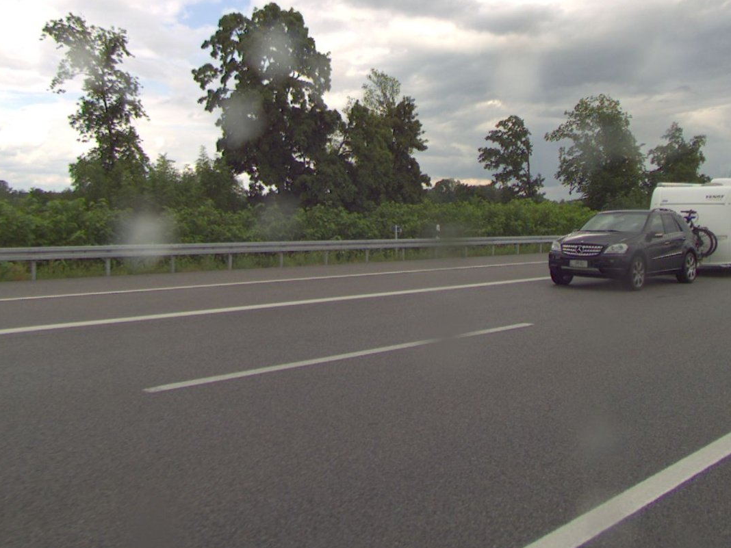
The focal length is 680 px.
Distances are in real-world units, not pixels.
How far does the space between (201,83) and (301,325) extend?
23.5m

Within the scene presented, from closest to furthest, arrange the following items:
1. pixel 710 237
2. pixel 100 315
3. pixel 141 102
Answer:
pixel 100 315 < pixel 710 237 < pixel 141 102

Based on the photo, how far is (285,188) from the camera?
1272 inches

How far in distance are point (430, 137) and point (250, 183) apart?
12629 millimetres

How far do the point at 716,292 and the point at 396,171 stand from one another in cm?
2523

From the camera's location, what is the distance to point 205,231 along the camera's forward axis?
22.6m

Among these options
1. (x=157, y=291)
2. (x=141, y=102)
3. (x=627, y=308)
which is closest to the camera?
(x=627, y=308)

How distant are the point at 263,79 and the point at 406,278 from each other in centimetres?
1695

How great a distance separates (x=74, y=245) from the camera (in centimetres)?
1900

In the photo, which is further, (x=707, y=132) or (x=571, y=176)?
(x=707, y=132)

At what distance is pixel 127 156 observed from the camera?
102 feet

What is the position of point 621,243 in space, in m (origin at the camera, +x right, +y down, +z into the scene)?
(5.54, -0.68, 15.34)

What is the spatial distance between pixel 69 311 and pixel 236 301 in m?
2.77

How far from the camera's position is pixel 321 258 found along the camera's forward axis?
957 inches

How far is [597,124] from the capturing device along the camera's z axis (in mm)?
69499

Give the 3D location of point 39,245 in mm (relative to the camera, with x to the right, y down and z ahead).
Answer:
(-8236, -655, 16521)

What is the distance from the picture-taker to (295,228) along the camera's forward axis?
25.6m

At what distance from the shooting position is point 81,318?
9569 millimetres

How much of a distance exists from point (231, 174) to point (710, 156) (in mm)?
61561

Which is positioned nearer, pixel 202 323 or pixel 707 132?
pixel 202 323

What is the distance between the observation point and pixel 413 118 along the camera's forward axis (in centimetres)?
3985

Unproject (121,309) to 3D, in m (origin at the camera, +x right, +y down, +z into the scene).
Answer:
(-3.85, 0.54, 10.50)

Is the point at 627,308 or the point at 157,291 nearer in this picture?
the point at 627,308
